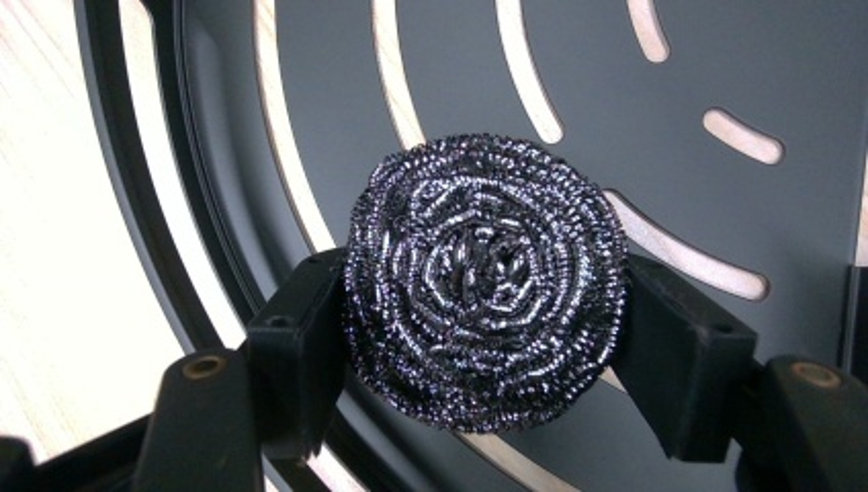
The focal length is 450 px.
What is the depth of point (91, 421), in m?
0.150
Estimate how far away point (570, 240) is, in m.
0.069
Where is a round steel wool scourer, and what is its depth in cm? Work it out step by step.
Location: (486, 267)
Opposite edges: (485, 136), (485, 431)
Size in the image = 431 - 136 = 295 px
Real size ≈ 4.7 cm
Depth = focal length · real size / size in the image = 450 · 4.7 / 295 = 7.2 cm
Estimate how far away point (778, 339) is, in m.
0.129
